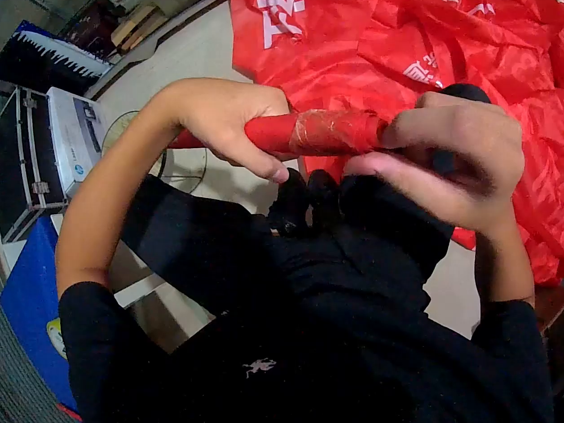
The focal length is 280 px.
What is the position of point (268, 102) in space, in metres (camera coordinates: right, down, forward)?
(-0.011, -0.084, 0.201)

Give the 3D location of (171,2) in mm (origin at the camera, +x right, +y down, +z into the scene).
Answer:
(-485, -845, 833)

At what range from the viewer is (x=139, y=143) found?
0.210 metres

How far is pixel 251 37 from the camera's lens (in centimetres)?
98.0

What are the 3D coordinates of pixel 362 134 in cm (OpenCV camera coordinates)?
(4.0, -3.8, 13.0)

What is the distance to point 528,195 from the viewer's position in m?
0.647

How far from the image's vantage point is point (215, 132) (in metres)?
0.189

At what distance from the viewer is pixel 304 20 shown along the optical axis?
2.988 ft

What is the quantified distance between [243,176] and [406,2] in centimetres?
88.2

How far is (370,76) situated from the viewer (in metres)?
0.814

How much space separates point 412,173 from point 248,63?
1.021 m

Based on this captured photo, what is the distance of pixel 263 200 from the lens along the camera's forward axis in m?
1.034

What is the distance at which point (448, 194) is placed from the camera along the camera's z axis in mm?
134

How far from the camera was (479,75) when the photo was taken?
0.611m
